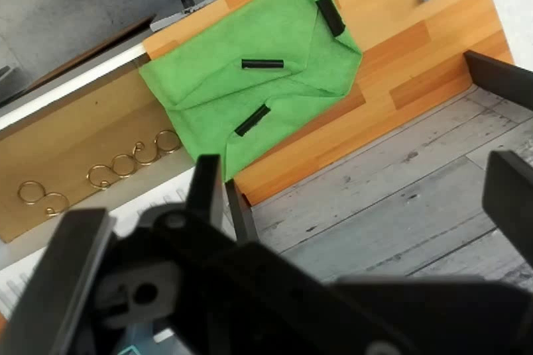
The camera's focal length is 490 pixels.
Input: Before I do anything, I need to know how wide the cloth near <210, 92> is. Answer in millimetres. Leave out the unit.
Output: 153
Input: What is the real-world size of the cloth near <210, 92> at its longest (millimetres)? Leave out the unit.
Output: 220
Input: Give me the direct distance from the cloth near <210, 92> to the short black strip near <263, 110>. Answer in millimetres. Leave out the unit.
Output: 65
